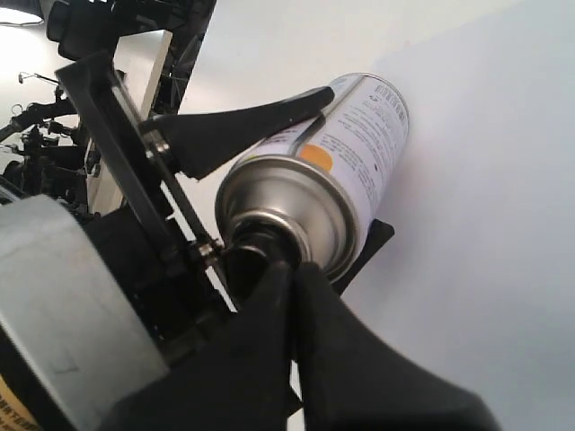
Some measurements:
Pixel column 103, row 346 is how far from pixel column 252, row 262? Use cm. 5.2 centimetres
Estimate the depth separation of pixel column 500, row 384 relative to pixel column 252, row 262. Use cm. 5.2 centimetres
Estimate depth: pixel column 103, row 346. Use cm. 8.1 centimetres
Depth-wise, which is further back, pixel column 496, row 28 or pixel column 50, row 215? Pixel column 496, row 28
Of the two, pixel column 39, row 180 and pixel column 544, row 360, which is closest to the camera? Pixel column 544, row 360
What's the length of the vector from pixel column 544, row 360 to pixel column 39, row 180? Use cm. 267.3 centimetres
